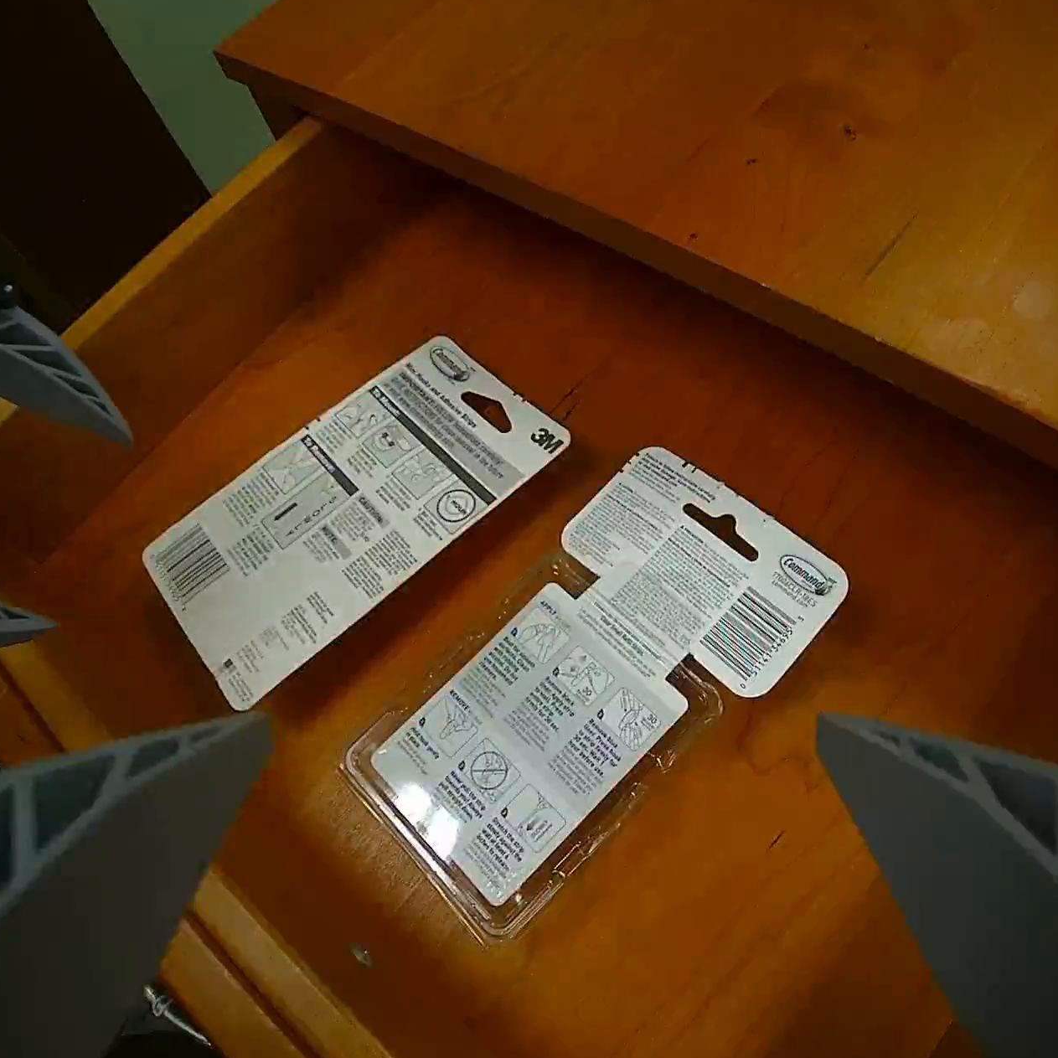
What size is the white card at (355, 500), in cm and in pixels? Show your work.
Real span: about 17.1 cm
Edge pixels: (187, 635), (503, 383)
Span in the image = sqrt((503 - 187)^2 + (635 - 383)^2) = 404 px
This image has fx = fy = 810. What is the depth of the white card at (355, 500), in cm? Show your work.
Distance from the camera = focal length * real span / span in the image = 810 * 17.1 / 404 = 34.3 cm
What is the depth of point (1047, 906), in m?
0.07
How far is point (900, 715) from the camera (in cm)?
28.7
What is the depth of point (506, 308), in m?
0.41
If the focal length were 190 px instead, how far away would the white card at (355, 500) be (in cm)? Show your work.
Distance from the camera = focal length * real span / span in the image = 190 * 17.1 / 404 = 8.0 cm
